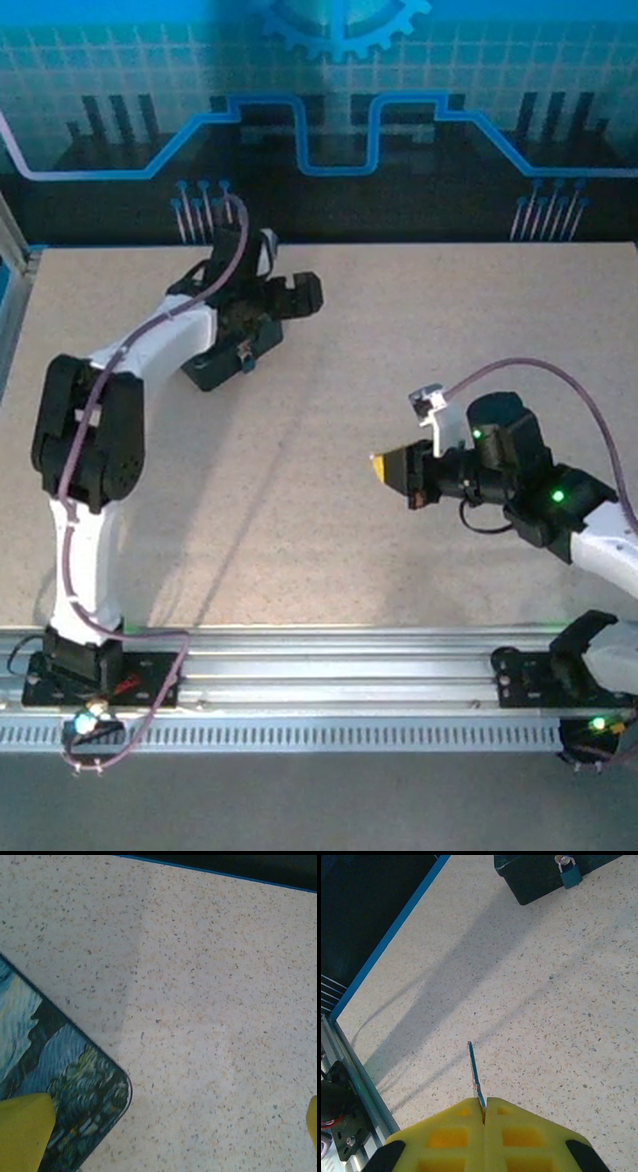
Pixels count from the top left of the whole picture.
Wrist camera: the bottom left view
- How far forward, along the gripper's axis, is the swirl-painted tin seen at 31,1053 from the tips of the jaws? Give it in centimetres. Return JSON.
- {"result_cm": 2.4}
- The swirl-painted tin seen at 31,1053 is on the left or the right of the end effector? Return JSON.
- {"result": "left"}
